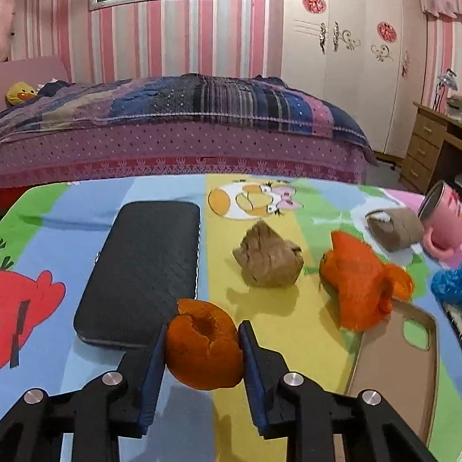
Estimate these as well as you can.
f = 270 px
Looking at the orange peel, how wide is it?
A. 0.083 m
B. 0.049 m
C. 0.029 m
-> C
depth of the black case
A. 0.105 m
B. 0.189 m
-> B
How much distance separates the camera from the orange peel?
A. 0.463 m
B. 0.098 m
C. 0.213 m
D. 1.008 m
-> B
